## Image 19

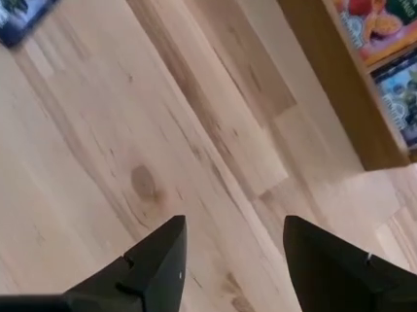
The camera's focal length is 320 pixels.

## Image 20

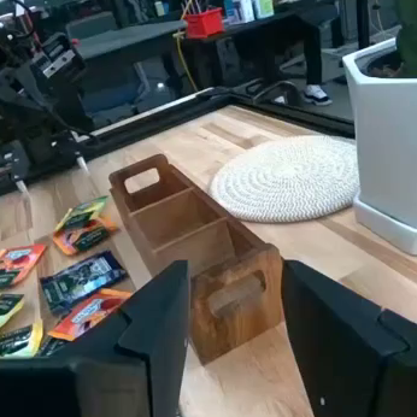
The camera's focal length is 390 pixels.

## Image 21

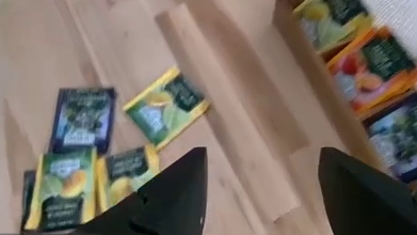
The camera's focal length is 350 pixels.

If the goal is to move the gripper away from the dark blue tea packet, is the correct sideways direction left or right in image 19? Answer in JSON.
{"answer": "right"}

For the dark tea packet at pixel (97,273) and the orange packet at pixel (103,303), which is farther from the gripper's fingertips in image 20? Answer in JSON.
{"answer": "dark tea packet"}

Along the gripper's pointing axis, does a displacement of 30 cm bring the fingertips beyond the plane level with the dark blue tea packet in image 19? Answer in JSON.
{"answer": true}

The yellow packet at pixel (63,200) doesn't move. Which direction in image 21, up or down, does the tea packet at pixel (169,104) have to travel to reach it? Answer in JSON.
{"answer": "down"}

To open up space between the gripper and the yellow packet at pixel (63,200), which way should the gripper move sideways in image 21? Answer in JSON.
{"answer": "right"}

